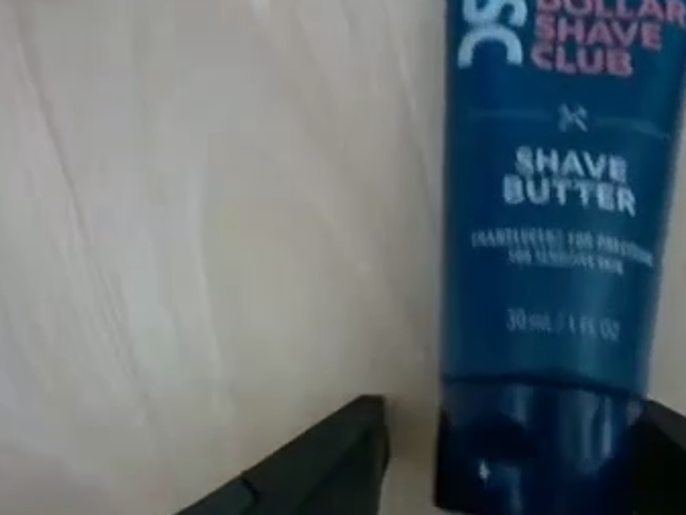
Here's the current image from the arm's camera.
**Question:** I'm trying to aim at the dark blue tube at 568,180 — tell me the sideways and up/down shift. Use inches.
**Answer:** right: 0.3 and up: 1.6

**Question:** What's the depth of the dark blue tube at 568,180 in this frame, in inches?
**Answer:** 3.6

